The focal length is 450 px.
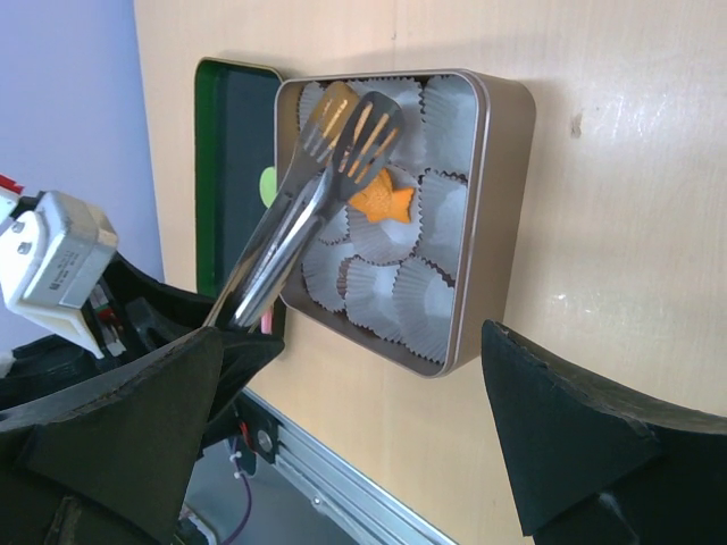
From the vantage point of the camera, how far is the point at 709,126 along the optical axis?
0.20m

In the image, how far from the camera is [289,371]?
0.52 metres

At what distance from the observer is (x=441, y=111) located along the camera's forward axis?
10.69 inches

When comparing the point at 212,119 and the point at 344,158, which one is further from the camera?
the point at 212,119

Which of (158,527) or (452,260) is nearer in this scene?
(158,527)

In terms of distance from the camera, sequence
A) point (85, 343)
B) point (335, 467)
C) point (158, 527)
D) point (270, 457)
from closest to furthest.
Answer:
point (158, 527) < point (85, 343) < point (335, 467) < point (270, 457)

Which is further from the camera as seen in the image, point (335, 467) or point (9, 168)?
point (9, 168)

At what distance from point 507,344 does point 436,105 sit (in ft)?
0.64

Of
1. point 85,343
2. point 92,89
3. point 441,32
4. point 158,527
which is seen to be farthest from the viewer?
point 92,89

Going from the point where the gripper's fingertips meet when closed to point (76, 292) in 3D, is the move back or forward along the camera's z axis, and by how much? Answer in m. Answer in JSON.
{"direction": "forward", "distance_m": 0.053}

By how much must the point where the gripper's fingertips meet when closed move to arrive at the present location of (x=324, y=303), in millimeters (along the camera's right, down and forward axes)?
(-31, 5, 238)

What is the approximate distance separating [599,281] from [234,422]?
0.52 meters

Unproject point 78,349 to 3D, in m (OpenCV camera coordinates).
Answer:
(-0.154, 0.039, 0.238)

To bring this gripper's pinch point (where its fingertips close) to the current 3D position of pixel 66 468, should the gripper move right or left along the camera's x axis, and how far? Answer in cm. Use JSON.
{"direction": "left", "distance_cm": 4.4}

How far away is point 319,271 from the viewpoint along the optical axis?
0.39 m

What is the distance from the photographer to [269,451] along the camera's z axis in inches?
22.83

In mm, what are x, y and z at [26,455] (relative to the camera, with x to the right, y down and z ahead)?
(-49, 26, 64)

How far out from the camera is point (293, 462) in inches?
21.62

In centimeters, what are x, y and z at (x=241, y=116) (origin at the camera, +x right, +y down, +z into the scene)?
(-13.5, -17.3, 48.5)

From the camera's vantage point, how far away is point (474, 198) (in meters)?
0.24

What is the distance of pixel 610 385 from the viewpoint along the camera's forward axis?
3.57 inches

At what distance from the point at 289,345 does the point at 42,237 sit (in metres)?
0.34

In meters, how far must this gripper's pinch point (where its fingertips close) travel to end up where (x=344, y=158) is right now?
0.15

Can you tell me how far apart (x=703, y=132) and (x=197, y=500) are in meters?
0.93

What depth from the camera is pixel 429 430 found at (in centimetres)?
37.2

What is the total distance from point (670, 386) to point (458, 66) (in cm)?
22.7
